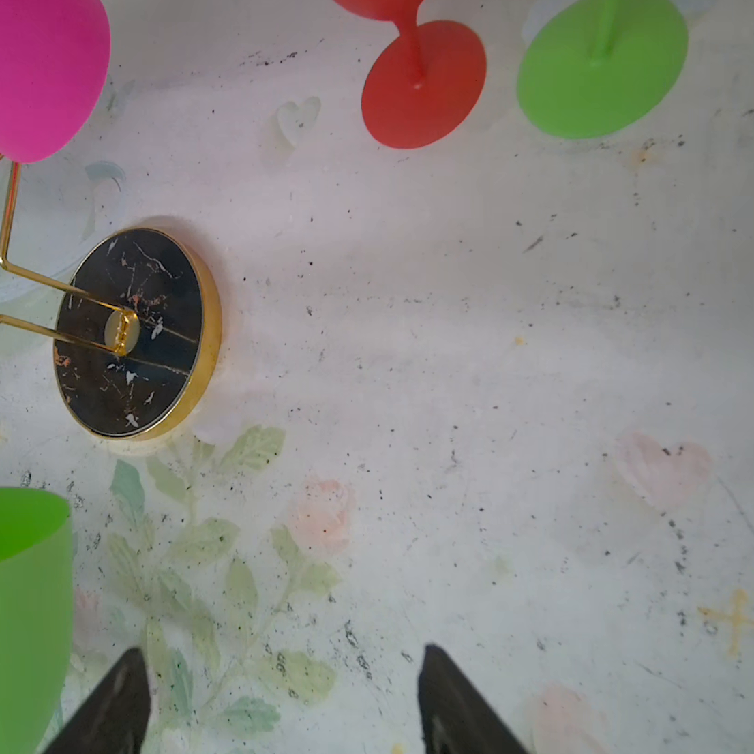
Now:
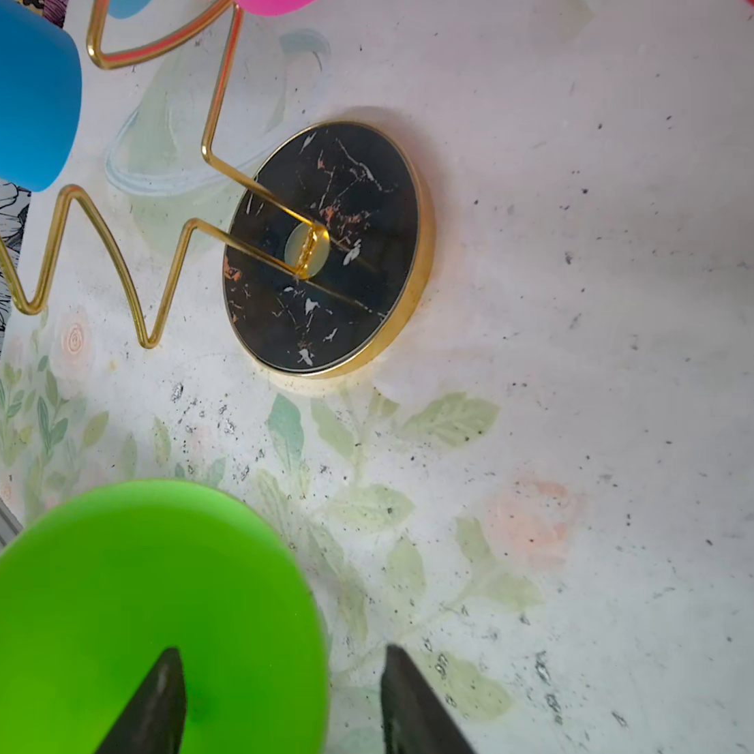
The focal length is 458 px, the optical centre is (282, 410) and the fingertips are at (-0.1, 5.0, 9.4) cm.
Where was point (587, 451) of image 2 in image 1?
[347, 450]
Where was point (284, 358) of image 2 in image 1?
[115, 426]
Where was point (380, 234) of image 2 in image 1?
[175, 310]
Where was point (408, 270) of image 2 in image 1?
[200, 335]
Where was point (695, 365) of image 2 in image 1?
[396, 372]
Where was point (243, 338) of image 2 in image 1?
[78, 416]
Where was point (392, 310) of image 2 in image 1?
[193, 368]
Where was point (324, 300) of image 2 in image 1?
[141, 370]
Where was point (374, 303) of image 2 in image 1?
[179, 365]
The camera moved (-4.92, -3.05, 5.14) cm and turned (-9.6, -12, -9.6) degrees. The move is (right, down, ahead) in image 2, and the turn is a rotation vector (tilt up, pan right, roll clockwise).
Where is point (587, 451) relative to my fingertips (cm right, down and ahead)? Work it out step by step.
In image 1: (347, 450)
Lens distortion: small
With the camera's turn undone = (347, 450) rotated by (9.6, 12, 9.6) degrees = (447, 392)
Shift in x = 447 - 587 = -140 px
Pixels from centre = 447 - 282 = 165 px
Depth = (focal length * move right - pixels from centre * move ahead) / shift = (458 * (-4.92) - 165 * 5.14) / (-140) = (-2253.36 - 848.1) / (-140) = -3101.46 / (-140) = 22.2 cm
Right of the camera ~ 14.9 cm
Down from the camera ~ 1.8 cm
Offset = (right, down, depth) - fingertips = (14.9, 1.8, 22.2) - (-0.1, 5.0, 9.4) = (15.0, -3.2, 12.8) cm
Between the fingers? no
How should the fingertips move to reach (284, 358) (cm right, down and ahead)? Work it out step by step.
In image 1: (115, 426)
Lens distortion: small
With the camera's turn undone = (115, 426) rotated by (9.6, 12, 9.6) degrees = (222, 331)
Shift in x = 222 - 284 = -62 px
Pixels from centre = 222 - 282 = -60 px
Depth = (focal length * move right - pixels from centre * move ahead) / shift = (458 * (-4.92) - (-60) * 5.14) / (-62) = (-2253.36 - (-308.4)) / (-62) = -1944.96 / (-62) = 31.4 cm
Right of the camera ~ 0.2 cm
Down from the camera ~ -3.3 cm
Offset = (right, down, depth) - fingertips = (0.2, -3.3, 31.4) - (-0.1, 5.0, 9.4) = (0.3, -8.3, 22.0) cm
Between the fingers? no
